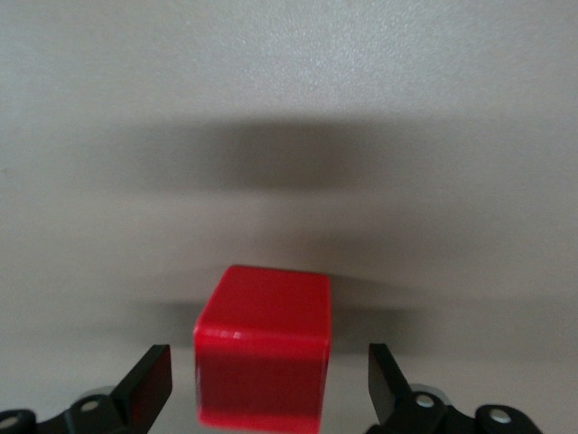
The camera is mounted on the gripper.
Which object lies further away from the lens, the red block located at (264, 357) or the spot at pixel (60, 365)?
spot at pixel (60, 365)
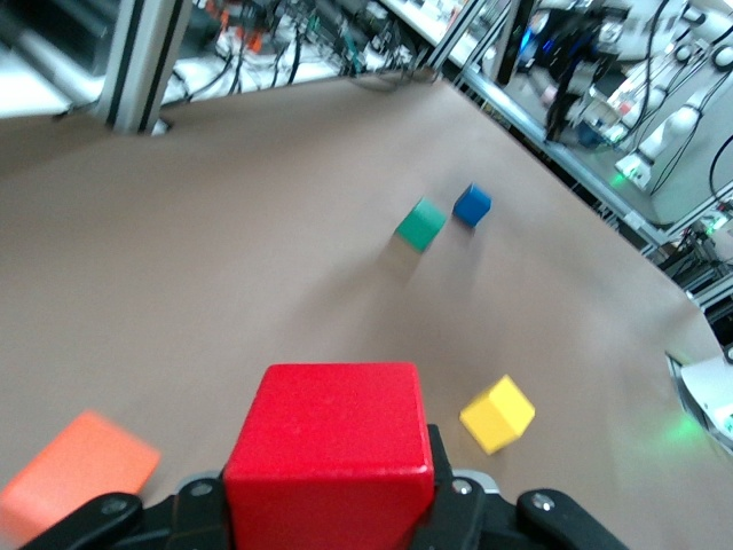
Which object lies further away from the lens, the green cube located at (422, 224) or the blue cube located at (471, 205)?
blue cube
